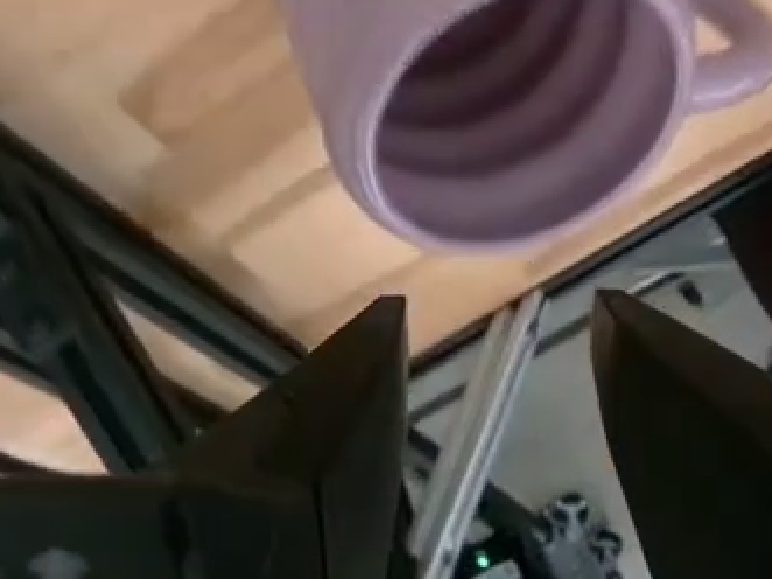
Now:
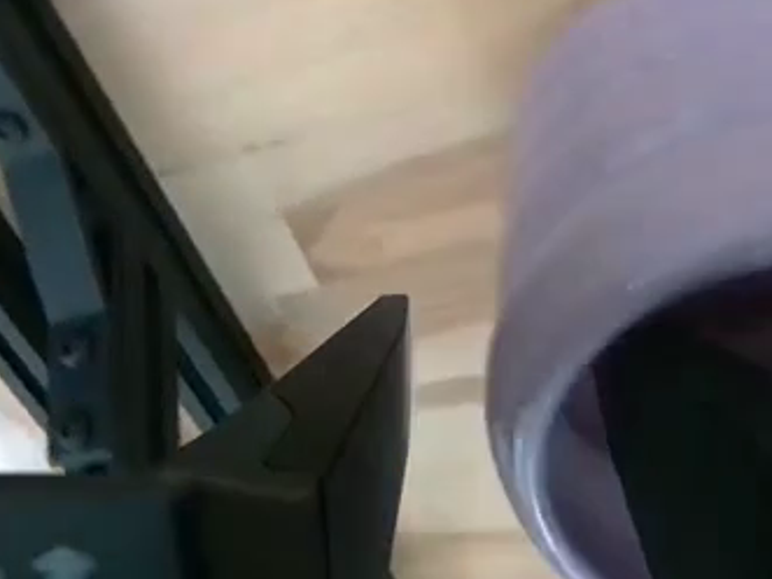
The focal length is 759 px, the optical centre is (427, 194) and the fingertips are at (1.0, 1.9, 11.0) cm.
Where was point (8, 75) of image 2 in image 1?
out of view
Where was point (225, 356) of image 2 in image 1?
[117, 237]
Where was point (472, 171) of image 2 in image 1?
[259, 10]
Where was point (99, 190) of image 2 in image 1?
out of view
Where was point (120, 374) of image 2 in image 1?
[57, 282]
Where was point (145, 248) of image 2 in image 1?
[18, 175]
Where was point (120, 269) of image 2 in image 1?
[9, 201]
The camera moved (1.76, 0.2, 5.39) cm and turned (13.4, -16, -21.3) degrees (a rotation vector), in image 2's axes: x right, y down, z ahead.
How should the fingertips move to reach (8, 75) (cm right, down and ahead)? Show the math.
Match in image 1: out of view, so can't triangulate
Depth by eye ≈ 17.6 cm
Right of the camera = (x - centre x) * depth / focal length = (8 - 427) * 17.6 / 759 = -9.7 cm
Down from the camera = (y - centre y) * depth / focal length = (75 - 194) * 17.6 / 759 = -2.8 cm
From the fingertips = (right, down, depth) - fingertips = (-9.7, -2.8, 17.6) - (1.0, 1.9, 11.0) = (-10.7, -4.7, 6.6) cm
Between the fingers? no
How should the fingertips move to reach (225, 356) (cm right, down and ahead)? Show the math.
Match in image 1: (117, 237)
Lens distortion: small
Without the rotation = (117, 237) rotated by (-13.4, 16, 21.3) degrees = (309, 334)
Disparity in x = 309 - 225 = 84 px
Pixels from centre = 309 - 427 = -118 px
Depth = (focal length * move right - pixels from centre * move ahead) / disparity = (759 * 1.76 - (-118) * 5.39) / 84 = (1335.84 - (-636.02)) / 84 = 1971.86 / 84 = 23.5 cm
Right of the camera = (x - centre x) * depth / focal length = (225 - 427) * 23.5 / 759 = -6.3 cm
Down from the camera = (y - centre y) * depth / focal length = (356 - 194) * 23.5 / 759 = 5.0 cm
From the fingertips = (right, down, depth) - fingertips = (-6.3, 5.0, 23.5) - (1.0, 1.9, 11.0) = (-7.3, 3.1, 12.5) cm
Between the fingers? no
